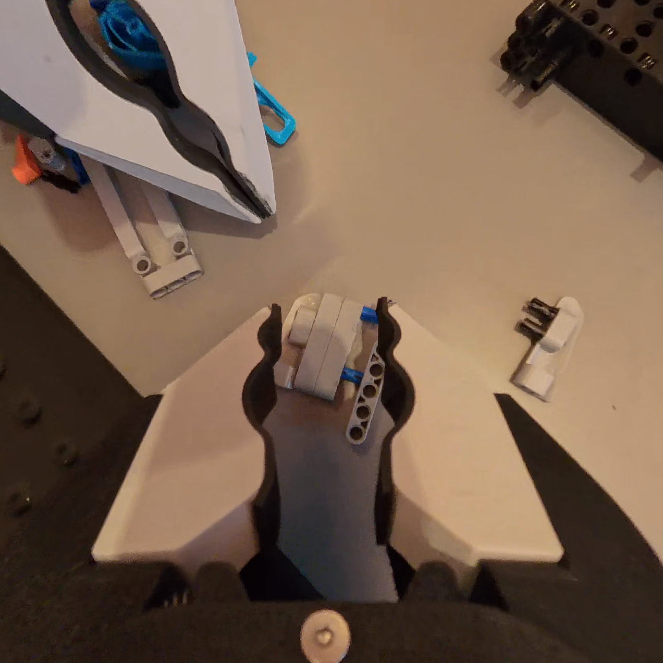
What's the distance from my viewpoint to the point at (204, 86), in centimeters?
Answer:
11.7cm or so.
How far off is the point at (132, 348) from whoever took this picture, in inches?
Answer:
Approximately 6.7in.
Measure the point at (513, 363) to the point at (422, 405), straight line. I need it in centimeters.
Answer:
Looks like 8.3cm.
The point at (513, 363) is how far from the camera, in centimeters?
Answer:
About 15.7cm from the camera.
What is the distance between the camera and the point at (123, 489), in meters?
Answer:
Approximately 0.070m.
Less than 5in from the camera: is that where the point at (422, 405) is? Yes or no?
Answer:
Yes.
